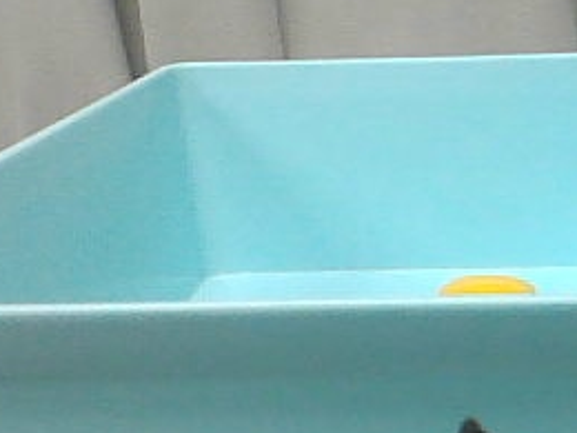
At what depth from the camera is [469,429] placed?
0.189 m

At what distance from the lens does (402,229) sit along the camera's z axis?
0.501 metres

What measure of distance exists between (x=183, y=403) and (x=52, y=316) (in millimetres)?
28

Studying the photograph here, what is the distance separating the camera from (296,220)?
0.508 metres

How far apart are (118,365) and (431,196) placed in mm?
312

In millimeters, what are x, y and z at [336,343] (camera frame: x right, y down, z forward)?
(8, 22, 192)

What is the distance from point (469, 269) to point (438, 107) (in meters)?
0.077

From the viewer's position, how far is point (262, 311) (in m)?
0.192

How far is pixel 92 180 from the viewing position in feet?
1.276

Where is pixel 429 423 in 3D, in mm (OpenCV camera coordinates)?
(26, 38, 197)

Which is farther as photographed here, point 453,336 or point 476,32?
point 476,32

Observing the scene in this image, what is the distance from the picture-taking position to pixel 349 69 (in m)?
0.486

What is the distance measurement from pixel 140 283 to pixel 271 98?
0.112 m

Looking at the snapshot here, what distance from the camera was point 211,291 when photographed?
19.71 inches

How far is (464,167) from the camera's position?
1.604 ft

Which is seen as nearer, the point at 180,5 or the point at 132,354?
the point at 132,354

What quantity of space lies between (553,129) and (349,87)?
3.66 inches

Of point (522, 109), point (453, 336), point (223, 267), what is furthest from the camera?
point (223, 267)

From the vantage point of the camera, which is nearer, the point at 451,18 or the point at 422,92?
the point at 422,92

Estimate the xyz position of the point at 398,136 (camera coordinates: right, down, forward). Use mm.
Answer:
(49, -36, 489)

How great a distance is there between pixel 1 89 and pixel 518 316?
575mm

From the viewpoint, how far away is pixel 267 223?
0.510 m

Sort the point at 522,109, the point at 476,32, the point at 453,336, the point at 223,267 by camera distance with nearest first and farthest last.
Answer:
1. the point at 453,336
2. the point at 522,109
3. the point at 223,267
4. the point at 476,32
